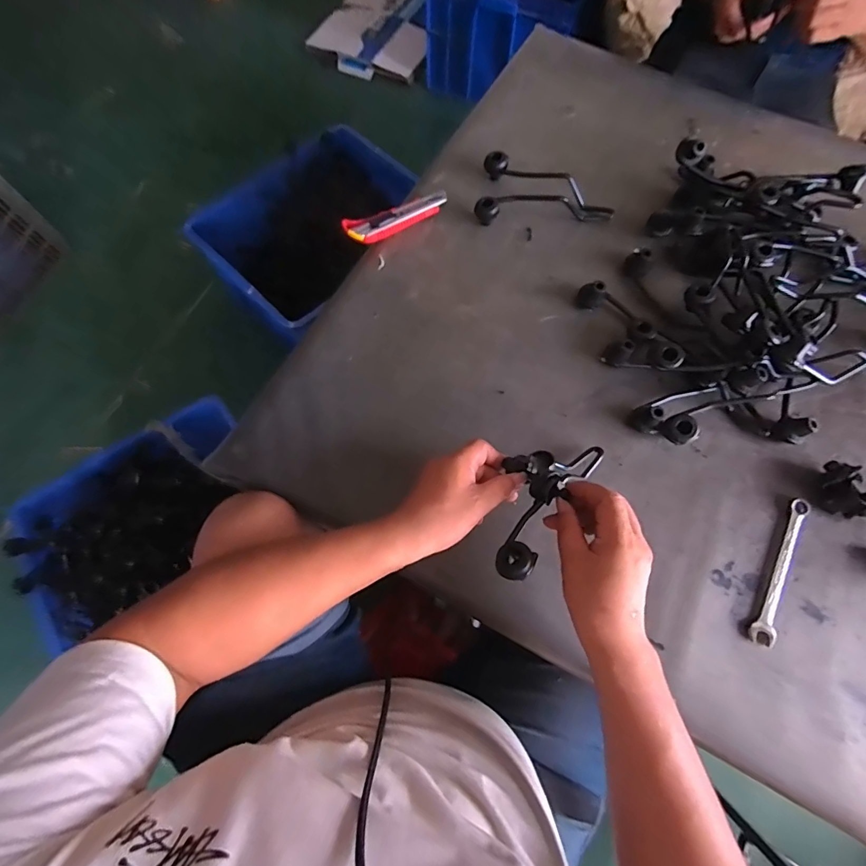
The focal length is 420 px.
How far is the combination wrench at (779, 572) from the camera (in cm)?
44.9
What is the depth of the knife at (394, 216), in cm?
59.0
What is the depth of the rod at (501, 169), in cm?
61.0
